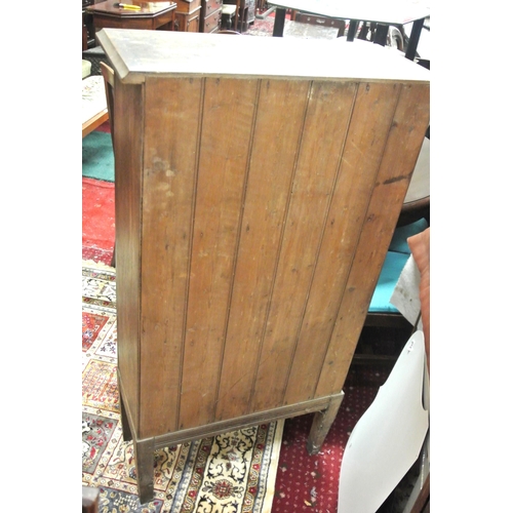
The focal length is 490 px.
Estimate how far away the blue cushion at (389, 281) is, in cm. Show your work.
Edge pixels: (395, 252), (382, 312)
True size ≈ 21.2 cm
Size in the image = √((395 − 382)² + (312 − 252)²) = 61 px
Distance from the camera = focal length × true size / size in the image = 490 × 21.2 / 61 = 170.3 cm
